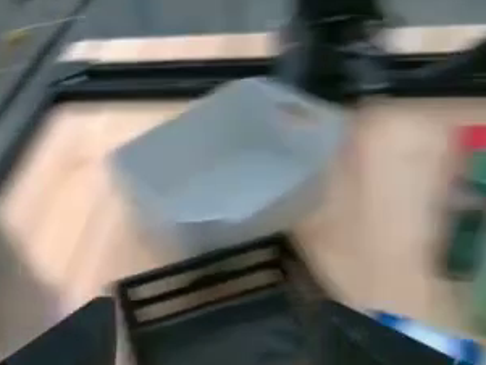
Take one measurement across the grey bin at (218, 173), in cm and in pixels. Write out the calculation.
True span ≈ 21.1 cm
Opposite edges: (144, 223), (336, 108)
Span in the image = √((336 − 144)² + (223 − 108)²) = 224 px
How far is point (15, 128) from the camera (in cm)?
66.6
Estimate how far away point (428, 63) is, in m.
0.629
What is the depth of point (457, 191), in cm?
39.2
